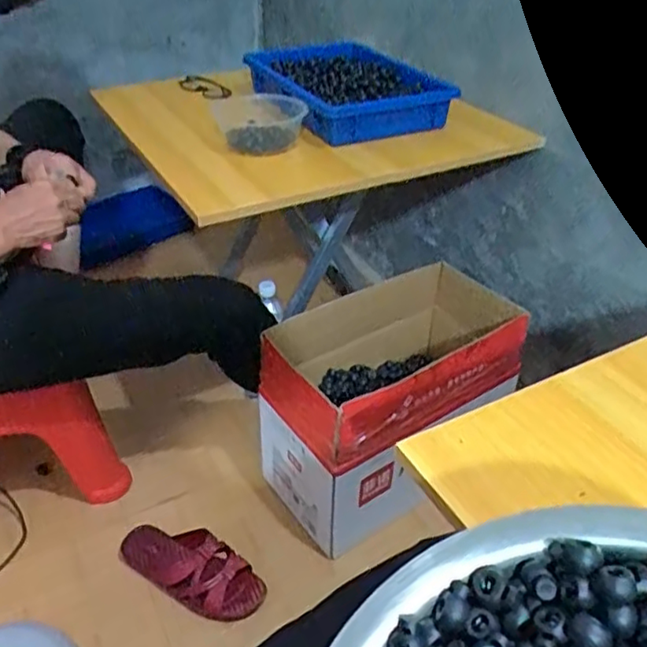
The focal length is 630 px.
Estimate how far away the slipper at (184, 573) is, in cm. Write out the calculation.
Edge pixels: (136, 526), (254, 612)
True size across the view ~ 21.6 cm
Apparent size = sqrt((254 - 136)**2 + (612 - 526)**2) = 146 px
Distance from the camera = focal length * true size / apparent size = 630 * 21.6 / 146 = 93.2 cm
